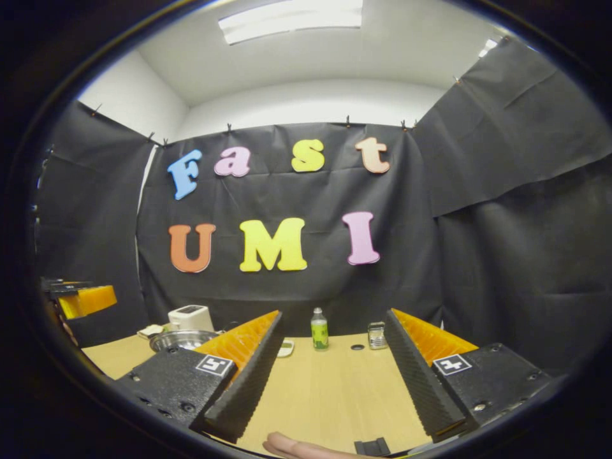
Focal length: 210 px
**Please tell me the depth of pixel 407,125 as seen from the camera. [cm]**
119.1

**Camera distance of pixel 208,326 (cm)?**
82.6

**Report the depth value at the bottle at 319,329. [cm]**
67.3

